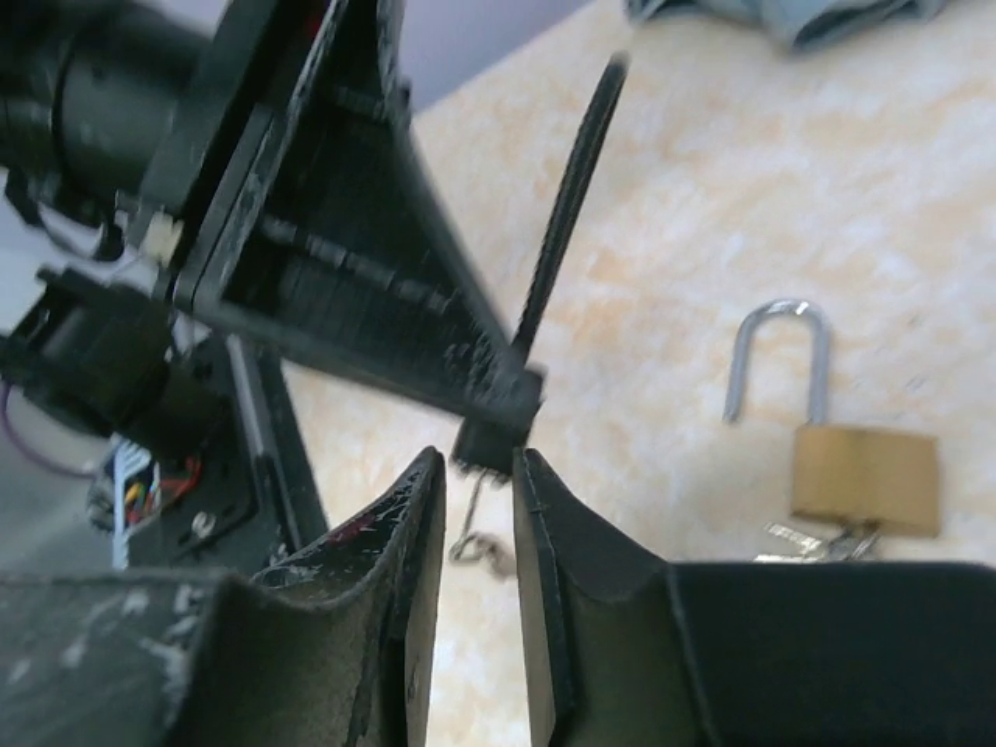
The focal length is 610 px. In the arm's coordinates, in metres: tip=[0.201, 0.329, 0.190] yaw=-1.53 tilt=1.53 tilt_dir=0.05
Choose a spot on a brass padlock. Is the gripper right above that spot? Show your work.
Brass padlock: at (856, 475)
Where the gripper would land: (497, 481)
Gap right in the picture ≈ 0.116 m
Gap up in the picture ≈ 0.052 m
Picture right, in the arm's axes = (cos(yaw), sin(yaw)) = (cos(-1.53), sin(-1.53)) = (0.041, -0.999)
Picture up, in the arm's axes = (-sin(yaw), cos(yaw)) = (0.999, 0.041)
Move = gap right * picture right + gap up * picture up = 0.116 * (0.041, -0.999) + 0.052 * (0.999, 0.041) = (0.057, -0.114) m
New position = tip + move = (0.201, 0.329) + (0.057, -0.114) = (0.258, 0.215) m
Length of the move = sqrt(0.057^2 + (-0.114)^2) = 0.127 m
Lined up (within 0.02 m)? 0.127 >= 0.02, so no
